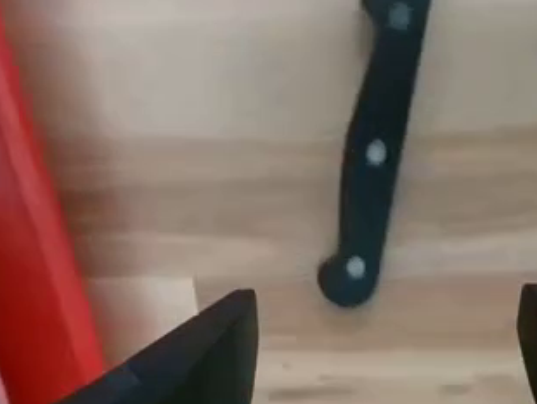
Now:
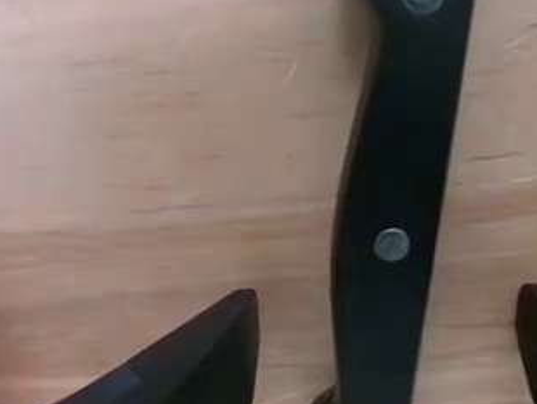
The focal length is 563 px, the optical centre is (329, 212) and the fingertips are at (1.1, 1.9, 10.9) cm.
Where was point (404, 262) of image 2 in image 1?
[383, 167]
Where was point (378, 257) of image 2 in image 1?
[368, 158]
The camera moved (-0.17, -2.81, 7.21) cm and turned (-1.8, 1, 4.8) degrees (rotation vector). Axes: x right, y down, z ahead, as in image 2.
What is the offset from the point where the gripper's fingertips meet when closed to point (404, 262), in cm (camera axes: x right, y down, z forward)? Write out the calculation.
Same point in image 1: (383, 167)
Lens distortion: small
With the camera's turn undone = (383, 167) rotated by (1.8, -1, -4.8) degrees = (369, 145)
Parallax in y = 145 − 262 = -117 px
Pixels from centre = 145 − 212 = -67 px
Depth = (focal length × move down − pixels from centre × move ahead) ÷ parallax = (563 × (-2.81) − (-67) × 7.21) ÷ (-117) = (-1582.03 − (-483.07)) ÷ (-117) = -1098.96 ÷ (-117) = 9.4 cm
Right of the camera = (x − centre x) × depth ÷ focal length = (404 − 329) × 9.4 ÷ 563 = 1.3 cm
Down from the camera = (y − centre y) × depth ÷ focal length = (262 − 212) × 9.4 ÷ 563 = 0.8 cm
From the fingertips = (right, down, depth) − fingertips = (1.3, 0.8, 9.4) − (1.1, 1.9, 10.9) = (0.2, -1.1, -1.5) cm
Between the fingers? maybe
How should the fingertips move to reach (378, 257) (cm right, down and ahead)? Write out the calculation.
Same point in image 1: (368, 158)
Lens distortion: small
With the camera's turn undone = (368, 158) rotated by (1.8, -1, -4.8) degrees = (353, 137)
Parallax in y = 137 − 257 = -120 px
Pixels from centre = 137 − 212 = -75 px
Depth = (focal length × move down − pixels from centre × move ahead) ÷ parallax = (563 × (-2.81) − (-75) × 7.21) ÷ (-120) = (-1582.03 − (-540.75)) ÷ (-120) = -1041.28 ÷ (-120) = 8.7 cm
Right of the camera = (x − centre x) × depth ÷ focal length = (378 − 329) × 8.7 ÷ 563 = 0.8 cm
Down from the camera = (y − centre y) × depth ÷ focal length = (257 − 212) × 8.7 ÷ 563 = 0.7 cm
From the fingertips = (right, down, depth) − fingertips = (0.8, 0.7, 8.7) − (1.1, 1.9, 10.9) = (-0.3, -1.2, -2.2) cm
Between the fingers? no
